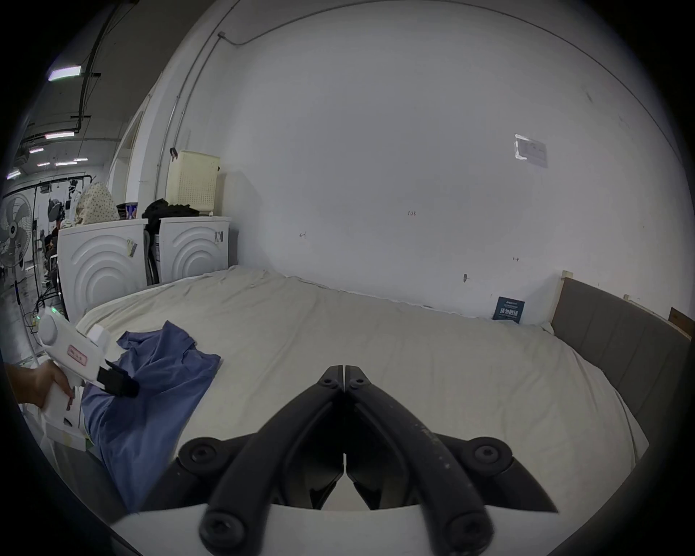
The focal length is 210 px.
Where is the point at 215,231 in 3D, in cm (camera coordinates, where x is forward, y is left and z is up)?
(122.1, 91.9, 33.1)

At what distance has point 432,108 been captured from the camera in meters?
0.828

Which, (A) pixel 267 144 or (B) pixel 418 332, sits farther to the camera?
(A) pixel 267 144

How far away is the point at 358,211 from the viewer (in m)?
1.108

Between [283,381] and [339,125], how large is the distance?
132.4 cm

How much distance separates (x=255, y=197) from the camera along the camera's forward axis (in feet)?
4.445

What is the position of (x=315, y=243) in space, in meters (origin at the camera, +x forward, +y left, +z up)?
(1.240, 0.198, 0.214)

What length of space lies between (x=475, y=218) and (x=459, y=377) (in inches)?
31.89

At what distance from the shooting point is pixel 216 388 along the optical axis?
329 millimetres

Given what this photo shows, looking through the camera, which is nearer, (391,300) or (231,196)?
(391,300)

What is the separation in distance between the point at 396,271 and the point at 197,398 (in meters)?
1.022

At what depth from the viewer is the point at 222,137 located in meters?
1.389

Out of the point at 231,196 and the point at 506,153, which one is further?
the point at 231,196

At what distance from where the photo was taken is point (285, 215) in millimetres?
1286

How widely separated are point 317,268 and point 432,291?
0.691 meters

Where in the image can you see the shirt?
[157, 380]

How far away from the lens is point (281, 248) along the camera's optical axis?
1.340 meters

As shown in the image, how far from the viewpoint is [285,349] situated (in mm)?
509

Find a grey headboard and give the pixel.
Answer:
(621, 338)
